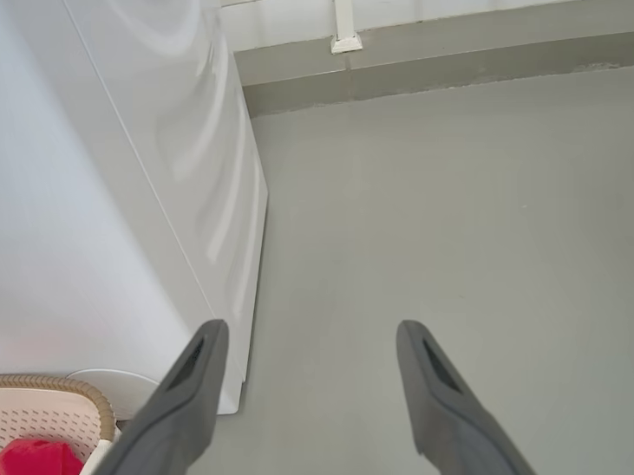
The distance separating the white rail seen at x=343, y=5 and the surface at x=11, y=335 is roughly 97 centimetres.
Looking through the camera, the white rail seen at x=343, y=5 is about 103 centimetres away.
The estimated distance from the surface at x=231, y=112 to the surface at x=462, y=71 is 62 centimetres.
